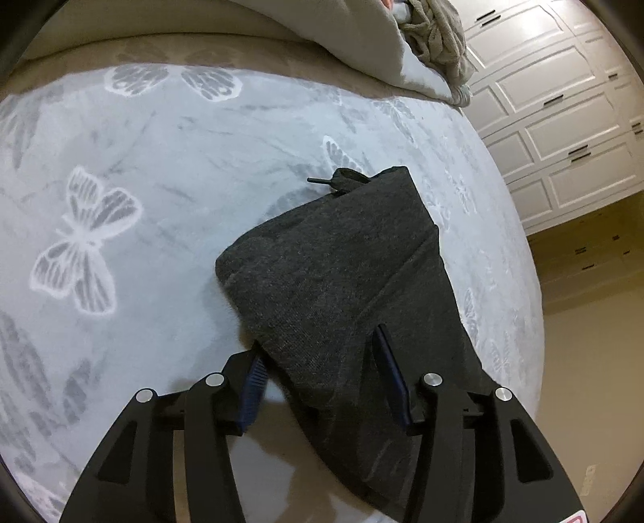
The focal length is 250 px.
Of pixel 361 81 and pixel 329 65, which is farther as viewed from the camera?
pixel 361 81

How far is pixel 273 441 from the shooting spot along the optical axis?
104mm

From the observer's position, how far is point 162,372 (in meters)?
0.085

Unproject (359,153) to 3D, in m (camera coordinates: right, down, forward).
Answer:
(0.035, -0.114, 0.223)

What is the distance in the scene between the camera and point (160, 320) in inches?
3.62

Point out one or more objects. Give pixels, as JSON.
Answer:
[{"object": "olive towel", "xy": [435, 36]}]

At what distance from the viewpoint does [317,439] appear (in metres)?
0.115

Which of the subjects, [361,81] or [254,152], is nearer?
[254,152]

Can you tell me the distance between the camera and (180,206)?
110 mm

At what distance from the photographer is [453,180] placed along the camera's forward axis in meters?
0.398

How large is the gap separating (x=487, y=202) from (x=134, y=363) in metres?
0.733

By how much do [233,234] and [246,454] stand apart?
11.5cm

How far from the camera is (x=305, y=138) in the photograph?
0.600ft

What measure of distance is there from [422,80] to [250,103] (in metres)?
0.488

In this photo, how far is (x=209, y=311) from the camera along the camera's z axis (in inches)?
4.24

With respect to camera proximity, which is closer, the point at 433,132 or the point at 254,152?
the point at 254,152

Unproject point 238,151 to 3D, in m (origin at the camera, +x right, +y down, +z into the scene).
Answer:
(-0.055, -0.076, 0.141)

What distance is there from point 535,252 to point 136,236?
474.3 centimetres
